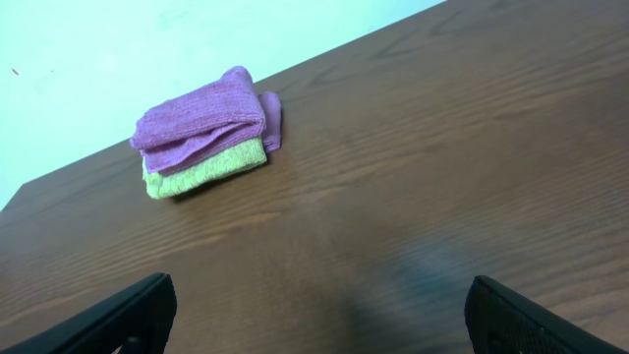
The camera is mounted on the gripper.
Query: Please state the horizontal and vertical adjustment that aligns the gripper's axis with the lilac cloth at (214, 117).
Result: 4.5 inches left; 1.0 inches down
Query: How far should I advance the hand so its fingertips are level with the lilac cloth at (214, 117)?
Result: 11.0 inches
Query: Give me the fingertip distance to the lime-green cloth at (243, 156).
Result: 11.7 inches
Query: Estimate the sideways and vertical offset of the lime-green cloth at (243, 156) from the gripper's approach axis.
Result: 3.4 inches left; 2.8 inches down
